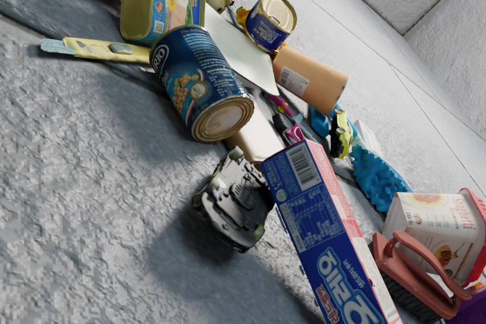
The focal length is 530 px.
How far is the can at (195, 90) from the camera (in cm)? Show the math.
Edge pixels: (168, 31), (233, 134)
Real span across the view ≈ 13.2 cm
Span in pixels = √((233 − 168)² + (134 − 31)²) = 122 px
Distance from the camera = focal length × real span / span in pixels = 530 × 13.2 / 122 = 57.3 cm
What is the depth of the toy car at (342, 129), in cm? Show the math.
Edge pixels: (341, 108), (341, 159)
Real span across the view ≈ 8.1 cm
Span in pixels = 159 − 108 = 51 px
Distance from the camera = focal length × real span / span in pixels = 530 × 8.1 / 51 = 84.2 cm
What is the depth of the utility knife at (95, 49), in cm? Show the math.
Edge pixels: (40, 44), (149, 54)
Real span across the view ≈ 11.3 cm
Span in pixels = √((149 − 40)² + (54 − 44)²) = 109 px
Distance from the camera = focal length × real span / span in pixels = 530 × 11.3 / 109 = 54.9 cm
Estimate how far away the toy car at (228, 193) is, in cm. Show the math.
Edge pixels: (209, 176), (264, 232)
Real span across the view ≈ 7.4 cm
Span in pixels = √((264 − 209)² + (232 − 176)²) = 78 px
Distance from the camera = focal length × real span / span in pixels = 530 × 7.4 / 78 = 50.3 cm
